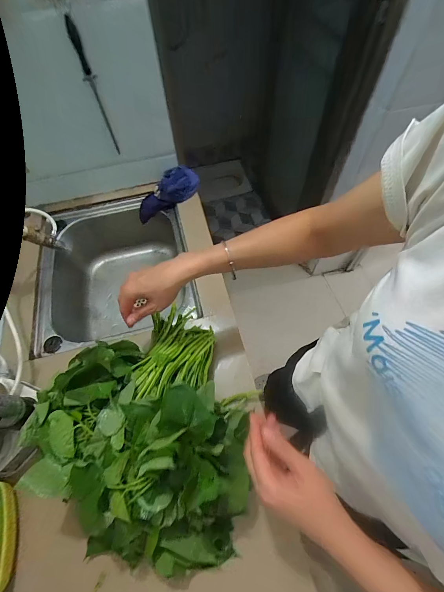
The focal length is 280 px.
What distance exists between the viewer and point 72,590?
51.2 cm

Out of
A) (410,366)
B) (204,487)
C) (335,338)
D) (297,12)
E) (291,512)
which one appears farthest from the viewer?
(297,12)

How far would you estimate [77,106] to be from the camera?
1.893ft

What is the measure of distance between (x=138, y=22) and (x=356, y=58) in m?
0.628

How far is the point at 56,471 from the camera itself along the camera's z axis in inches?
14.58

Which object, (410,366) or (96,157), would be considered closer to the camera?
(410,366)

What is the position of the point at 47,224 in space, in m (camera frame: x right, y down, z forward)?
(-0.367, -0.150, 0.579)

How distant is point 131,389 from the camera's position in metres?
0.425

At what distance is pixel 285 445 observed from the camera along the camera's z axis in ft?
1.047

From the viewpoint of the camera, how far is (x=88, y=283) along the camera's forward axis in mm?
898

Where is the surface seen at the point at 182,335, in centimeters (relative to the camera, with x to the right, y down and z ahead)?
(-7.0, 7.0, 49.4)

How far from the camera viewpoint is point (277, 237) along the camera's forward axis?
15.56 inches

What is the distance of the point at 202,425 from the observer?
38.2 cm

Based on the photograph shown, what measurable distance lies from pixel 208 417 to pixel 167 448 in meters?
0.074

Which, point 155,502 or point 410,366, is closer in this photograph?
point 410,366

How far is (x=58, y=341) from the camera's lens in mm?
635

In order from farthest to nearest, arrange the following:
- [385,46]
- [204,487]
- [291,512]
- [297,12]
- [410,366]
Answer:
1. [385,46]
2. [297,12]
3. [204,487]
4. [291,512]
5. [410,366]

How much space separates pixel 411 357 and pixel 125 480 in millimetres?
360

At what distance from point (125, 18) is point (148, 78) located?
11.2cm

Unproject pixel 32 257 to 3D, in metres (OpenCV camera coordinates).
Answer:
(-0.493, -0.099, 0.714)

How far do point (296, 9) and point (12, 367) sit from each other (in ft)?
3.223

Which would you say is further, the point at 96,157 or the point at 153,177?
the point at 153,177

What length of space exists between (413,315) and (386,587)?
10.19 inches
